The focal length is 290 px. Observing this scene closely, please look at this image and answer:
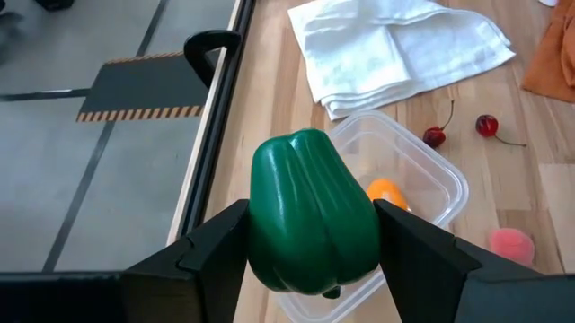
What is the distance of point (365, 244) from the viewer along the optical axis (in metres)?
0.085

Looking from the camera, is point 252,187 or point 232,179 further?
point 232,179

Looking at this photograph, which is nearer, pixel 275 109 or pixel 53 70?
pixel 275 109

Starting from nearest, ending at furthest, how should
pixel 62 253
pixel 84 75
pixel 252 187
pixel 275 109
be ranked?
pixel 252 187 → pixel 275 109 → pixel 62 253 → pixel 84 75

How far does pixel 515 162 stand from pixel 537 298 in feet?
1.057

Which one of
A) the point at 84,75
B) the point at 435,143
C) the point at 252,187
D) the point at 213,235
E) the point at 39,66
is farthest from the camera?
the point at 39,66

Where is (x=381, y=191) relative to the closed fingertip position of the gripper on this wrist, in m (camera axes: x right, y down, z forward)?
(0.081, 0.008, 0.179)

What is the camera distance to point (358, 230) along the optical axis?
0.281ft

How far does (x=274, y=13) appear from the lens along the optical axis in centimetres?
49.9

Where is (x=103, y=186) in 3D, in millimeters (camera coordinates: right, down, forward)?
(-973, 115, 1512)

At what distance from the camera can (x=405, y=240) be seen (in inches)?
3.17

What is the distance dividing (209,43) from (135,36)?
198.5 centimetres

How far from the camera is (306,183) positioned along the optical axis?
91 mm

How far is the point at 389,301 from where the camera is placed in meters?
0.276

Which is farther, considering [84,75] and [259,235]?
[84,75]

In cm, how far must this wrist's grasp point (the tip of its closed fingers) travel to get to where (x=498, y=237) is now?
23.3

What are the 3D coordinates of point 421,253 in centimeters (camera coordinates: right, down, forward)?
(3.3, 2.3, 7.3)

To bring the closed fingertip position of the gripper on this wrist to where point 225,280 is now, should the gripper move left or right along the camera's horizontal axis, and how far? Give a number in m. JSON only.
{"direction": "left", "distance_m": 0.027}

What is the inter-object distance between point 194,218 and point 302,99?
211 millimetres

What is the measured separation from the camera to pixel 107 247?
1348 millimetres

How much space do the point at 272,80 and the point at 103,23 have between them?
2475 mm

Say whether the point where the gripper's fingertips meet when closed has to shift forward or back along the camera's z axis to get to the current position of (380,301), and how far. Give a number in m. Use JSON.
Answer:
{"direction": "forward", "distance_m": 0.168}

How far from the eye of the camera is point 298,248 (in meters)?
0.083

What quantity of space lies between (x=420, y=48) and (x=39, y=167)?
2.118 meters

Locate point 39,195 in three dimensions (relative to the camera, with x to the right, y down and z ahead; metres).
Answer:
(-1.401, 0.173, 1.611)

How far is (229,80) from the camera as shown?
17.40 inches

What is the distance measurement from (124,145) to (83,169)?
0.271 metres
